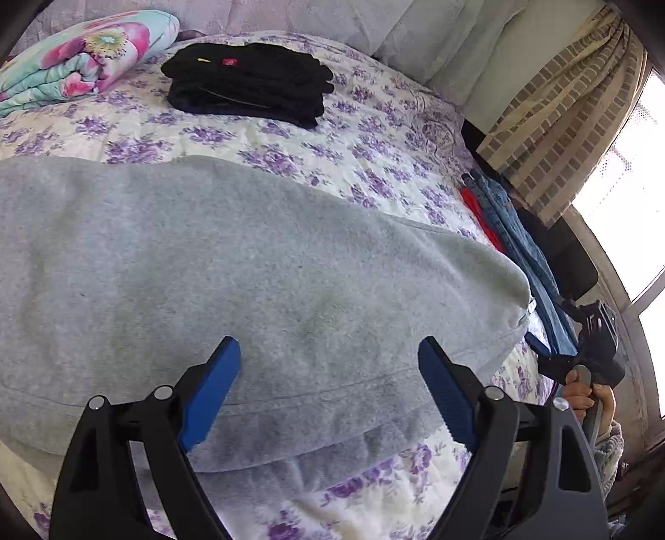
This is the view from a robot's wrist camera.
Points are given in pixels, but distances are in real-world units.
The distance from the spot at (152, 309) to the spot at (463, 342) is 0.249 m.
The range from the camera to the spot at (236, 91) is 0.290 m.
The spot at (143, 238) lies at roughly 0.125 m from the camera.
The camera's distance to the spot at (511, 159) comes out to 0.593 m.
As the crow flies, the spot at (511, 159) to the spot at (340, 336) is 0.786 m.
